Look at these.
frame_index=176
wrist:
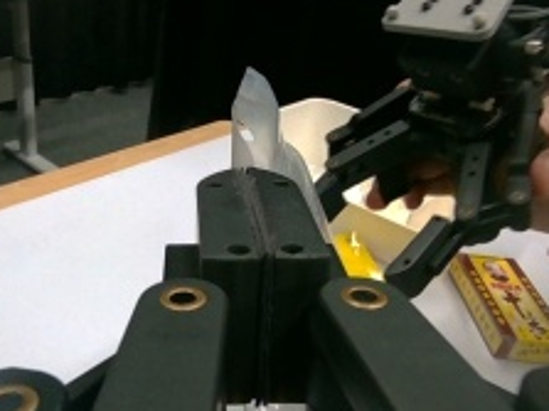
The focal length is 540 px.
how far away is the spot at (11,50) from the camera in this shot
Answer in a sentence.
I'd say 81.0 inches.
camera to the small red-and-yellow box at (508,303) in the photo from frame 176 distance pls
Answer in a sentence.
I'd say 18.8 inches.
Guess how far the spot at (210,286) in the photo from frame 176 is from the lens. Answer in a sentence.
The spot at (210,286) in the photo from frame 176 sits about 3.1 inches away.
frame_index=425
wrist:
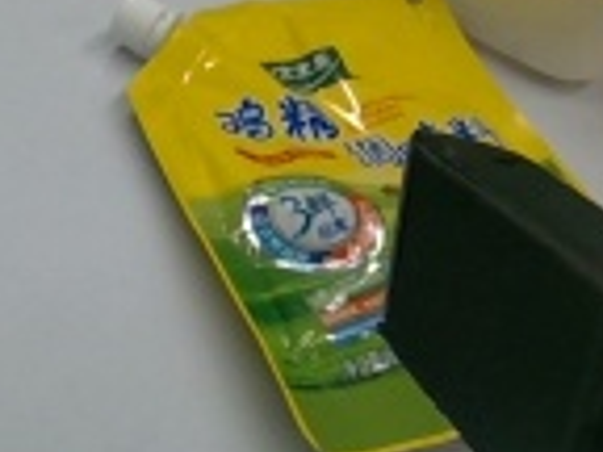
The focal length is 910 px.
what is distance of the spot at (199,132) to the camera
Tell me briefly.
Roughly 12.1 inches from the viewpoint.
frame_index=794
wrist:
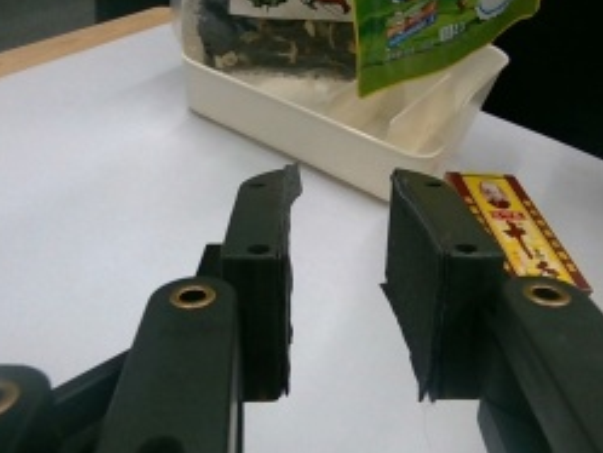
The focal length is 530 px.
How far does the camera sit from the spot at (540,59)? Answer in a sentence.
I'd say 24.2 inches.
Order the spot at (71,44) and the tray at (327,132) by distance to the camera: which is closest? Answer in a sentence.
The tray at (327,132) is in front.
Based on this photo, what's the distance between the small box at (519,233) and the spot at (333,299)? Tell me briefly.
Straight line: 5.5 inches.
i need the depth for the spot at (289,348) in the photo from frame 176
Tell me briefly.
3.5 inches or so.
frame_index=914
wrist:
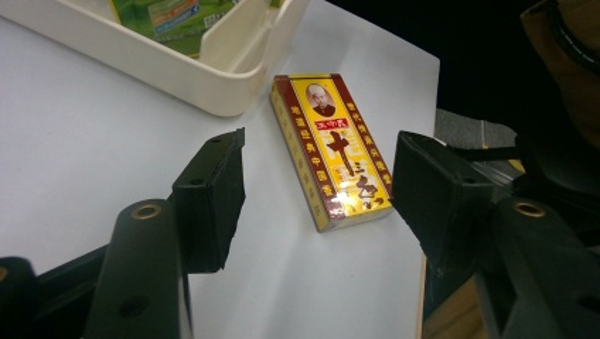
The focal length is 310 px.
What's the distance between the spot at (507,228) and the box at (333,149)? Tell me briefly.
About 5.9 inches.
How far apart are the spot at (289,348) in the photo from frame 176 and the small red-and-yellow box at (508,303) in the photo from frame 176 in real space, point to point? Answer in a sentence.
It's about 17.3 inches.
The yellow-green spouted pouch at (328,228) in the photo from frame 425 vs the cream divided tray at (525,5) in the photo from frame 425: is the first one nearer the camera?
yes
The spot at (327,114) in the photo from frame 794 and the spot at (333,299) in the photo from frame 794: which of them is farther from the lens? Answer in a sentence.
The more distant is the spot at (327,114) in the photo from frame 794.
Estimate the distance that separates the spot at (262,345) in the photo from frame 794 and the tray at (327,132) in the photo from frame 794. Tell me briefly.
Approximately 12.0 inches.
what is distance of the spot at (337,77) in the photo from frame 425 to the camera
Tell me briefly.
Depth: 14.0 inches.
